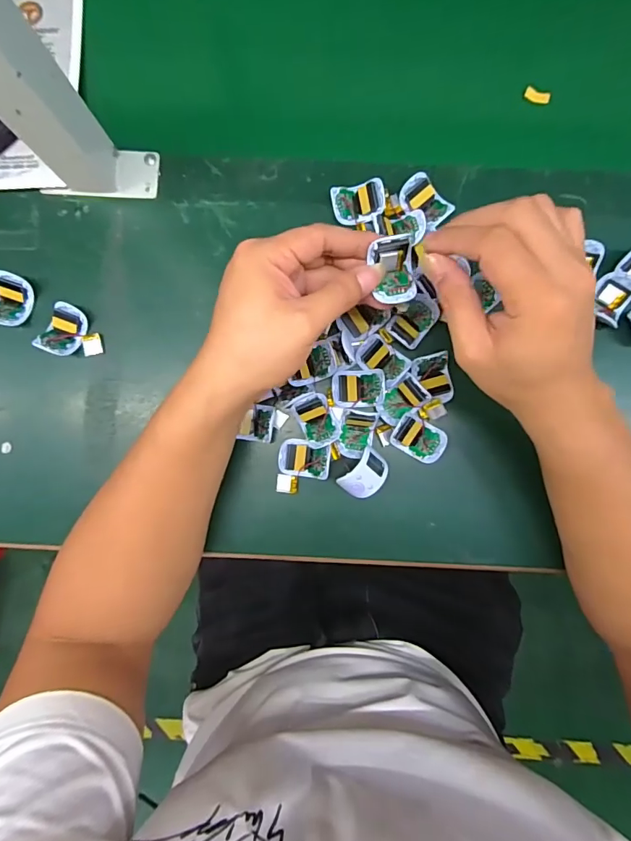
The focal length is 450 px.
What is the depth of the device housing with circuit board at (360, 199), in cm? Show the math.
Edges: (332, 208), (385, 196)
True span ~ 4.5 cm
Span in pixels = sqrt((385 - 332)**2 + (208 - 196)**2) = 54 px
Distance from the camera = focal length * true span / span in pixels = 450 * 4.5 / 54 = 37.5 cm
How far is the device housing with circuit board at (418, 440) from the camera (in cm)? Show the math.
Edges: (398, 423), (442, 454)
True span ~ 4.4 cm
Span in pixels = sqrt((442 - 398)**2 + (454 - 423)**2) = 54 px
Distance from the camera = focal length * true span / span in pixels = 450 * 4.4 / 54 = 36.7 cm
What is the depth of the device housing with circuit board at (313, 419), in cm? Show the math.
Edges: (305, 394), (329, 445)
True span ~ 4.5 cm
Span in pixels = sqrt((329 - 305)**2 + (445 - 394)**2) = 56 px
Distance from the camera = focal length * true span / span in pixels = 450 * 4.5 / 56 = 36.2 cm
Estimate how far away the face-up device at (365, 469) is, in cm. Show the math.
Edges: (383, 457), (349, 494)
True span ~ 4.1 cm
Span in pixels = sqrt((383 - 349)**2 + (494 - 457)**2) = 50 px
Distance from the camera = focal length * true span / span in pixels = 450 * 4.1 / 50 = 36.9 cm
